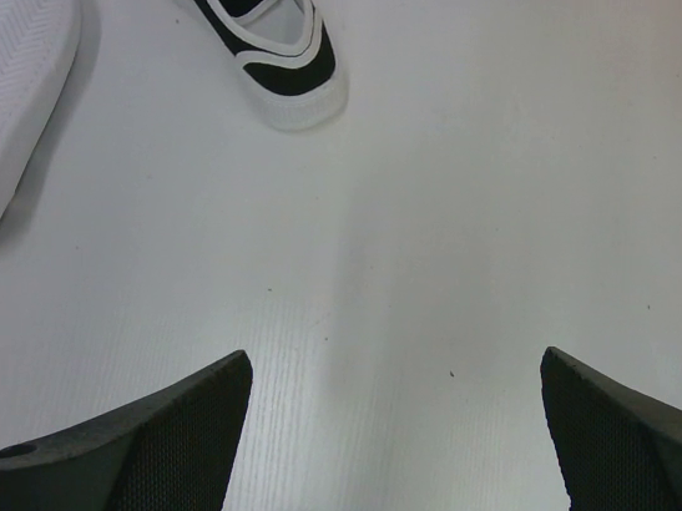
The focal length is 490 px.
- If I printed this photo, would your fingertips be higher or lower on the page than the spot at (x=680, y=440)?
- Higher
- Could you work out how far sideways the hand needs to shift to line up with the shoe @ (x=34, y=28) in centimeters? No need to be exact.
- Left 26 cm
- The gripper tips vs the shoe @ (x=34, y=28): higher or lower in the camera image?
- Lower
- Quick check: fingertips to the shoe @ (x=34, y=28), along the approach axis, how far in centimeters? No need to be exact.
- Around 29 cm
